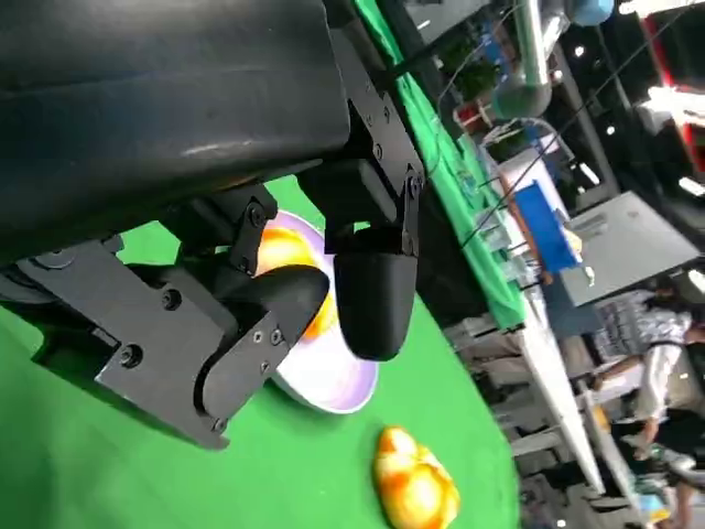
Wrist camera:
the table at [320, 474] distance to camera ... 0.330 m
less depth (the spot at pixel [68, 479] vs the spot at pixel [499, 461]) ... the spot at pixel [68, 479]
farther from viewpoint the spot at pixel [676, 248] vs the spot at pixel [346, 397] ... the spot at pixel [676, 248]
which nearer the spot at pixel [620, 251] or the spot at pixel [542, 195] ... the spot at pixel [542, 195]
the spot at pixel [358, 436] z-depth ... 0.396 m
